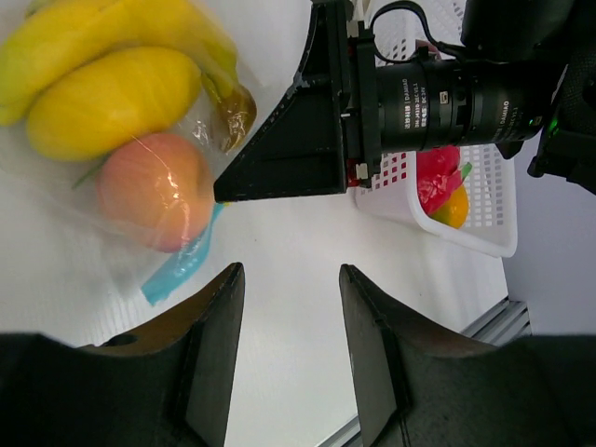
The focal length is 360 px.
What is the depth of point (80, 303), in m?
0.24
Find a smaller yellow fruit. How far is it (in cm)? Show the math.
Position in the image: (135, 92)
Edge pixels: (28, 135), (197, 68)
Size in pixels = sqrt((197 - 28)^2 + (135 - 68)^2) = 182 px
Real size ≈ 11.0 cm
Depth = focal length * real size / size in pixels = 360 * 11.0 / 182 = 21.8 cm
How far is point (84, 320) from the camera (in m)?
0.24
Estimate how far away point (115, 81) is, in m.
0.21
